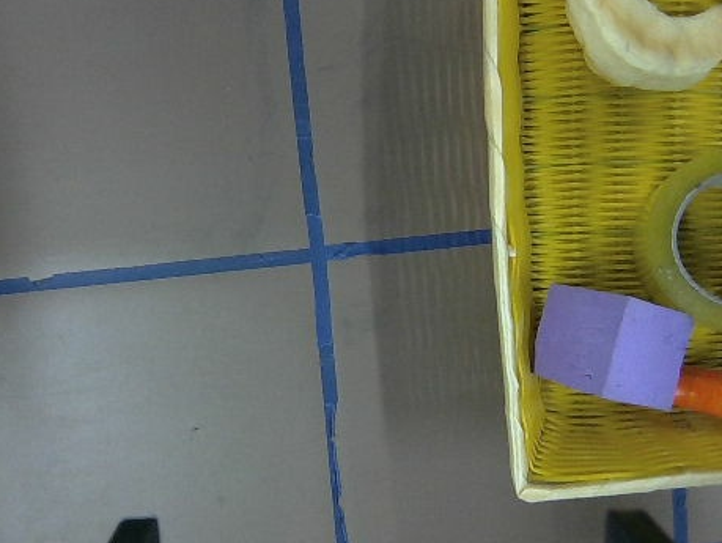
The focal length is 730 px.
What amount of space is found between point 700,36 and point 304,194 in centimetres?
26.2

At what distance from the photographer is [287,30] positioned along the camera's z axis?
465 mm

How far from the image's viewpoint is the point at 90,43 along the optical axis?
1.493ft

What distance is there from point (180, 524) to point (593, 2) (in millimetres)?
426

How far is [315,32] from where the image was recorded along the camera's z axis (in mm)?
467

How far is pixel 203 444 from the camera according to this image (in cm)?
49.1

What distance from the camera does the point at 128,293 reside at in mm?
475

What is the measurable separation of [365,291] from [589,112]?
0.614 ft

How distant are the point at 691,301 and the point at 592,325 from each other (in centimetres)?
6.3

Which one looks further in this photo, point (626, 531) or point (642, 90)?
point (642, 90)

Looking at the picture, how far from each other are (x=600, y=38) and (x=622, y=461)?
0.255 m

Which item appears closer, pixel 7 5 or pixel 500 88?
pixel 500 88

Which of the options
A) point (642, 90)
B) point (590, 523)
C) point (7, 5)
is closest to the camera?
point (7, 5)

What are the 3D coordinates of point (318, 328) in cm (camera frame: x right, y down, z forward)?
(-2.9, 3.8, 48.9)

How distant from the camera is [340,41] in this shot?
1.539 ft

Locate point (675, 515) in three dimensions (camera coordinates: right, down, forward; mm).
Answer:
(221, 172, 526)

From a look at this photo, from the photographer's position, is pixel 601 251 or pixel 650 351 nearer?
pixel 650 351

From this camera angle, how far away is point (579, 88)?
0.482m

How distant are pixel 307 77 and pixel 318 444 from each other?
0.802ft

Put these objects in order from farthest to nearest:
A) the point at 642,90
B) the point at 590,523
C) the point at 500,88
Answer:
1. the point at 590,523
2. the point at 642,90
3. the point at 500,88

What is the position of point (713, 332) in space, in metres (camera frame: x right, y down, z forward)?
(0.238, 0.042, 0.507)

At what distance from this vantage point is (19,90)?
1.491 feet

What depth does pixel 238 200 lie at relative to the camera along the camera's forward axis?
474 millimetres
